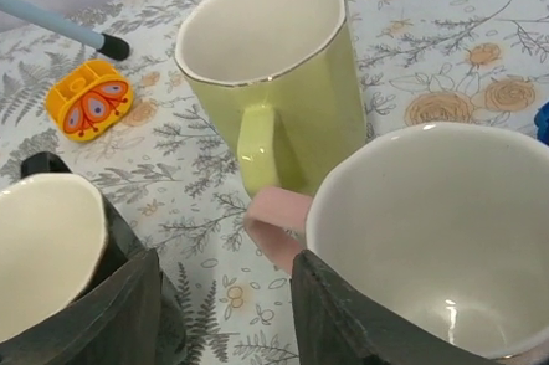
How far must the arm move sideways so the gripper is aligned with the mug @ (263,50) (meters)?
right: 0.020 metres
